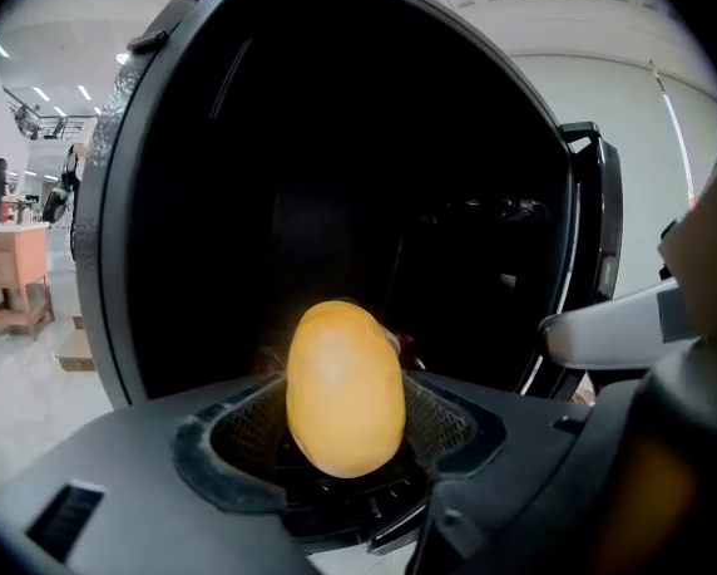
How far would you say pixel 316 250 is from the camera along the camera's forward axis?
15.39 inches

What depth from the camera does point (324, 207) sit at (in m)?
0.373

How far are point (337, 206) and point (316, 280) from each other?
0.545 ft

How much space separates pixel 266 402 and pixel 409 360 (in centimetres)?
27.3

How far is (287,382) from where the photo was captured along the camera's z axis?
86mm

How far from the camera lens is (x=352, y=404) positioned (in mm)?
73

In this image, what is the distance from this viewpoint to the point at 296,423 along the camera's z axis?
0.076 meters

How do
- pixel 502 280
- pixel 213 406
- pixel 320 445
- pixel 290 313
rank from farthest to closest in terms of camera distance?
pixel 290 313
pixel 502 280
pixel 320 445
pixel 213 406

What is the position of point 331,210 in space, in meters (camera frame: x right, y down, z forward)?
(-0.055, -0.162, 0.378)

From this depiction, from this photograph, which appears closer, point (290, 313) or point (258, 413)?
point (258, 413)

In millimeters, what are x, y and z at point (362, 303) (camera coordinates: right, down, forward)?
(11, 37, 451)

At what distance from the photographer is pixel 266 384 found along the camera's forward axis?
75 millimetres

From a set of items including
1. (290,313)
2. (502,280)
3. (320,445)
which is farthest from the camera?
(290,313)

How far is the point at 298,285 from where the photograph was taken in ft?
1.311

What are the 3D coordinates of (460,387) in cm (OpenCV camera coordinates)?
(4.3, 4.1, 7.0)

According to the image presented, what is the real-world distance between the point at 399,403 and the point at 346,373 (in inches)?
1.22

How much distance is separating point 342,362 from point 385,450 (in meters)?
0.047

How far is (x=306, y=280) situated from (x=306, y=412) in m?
0.346

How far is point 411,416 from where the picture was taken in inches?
3.29

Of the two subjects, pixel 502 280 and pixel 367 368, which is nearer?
pixel 367 368

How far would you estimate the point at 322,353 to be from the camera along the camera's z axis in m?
0.081

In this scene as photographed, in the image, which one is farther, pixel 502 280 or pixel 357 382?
pixel 502 280
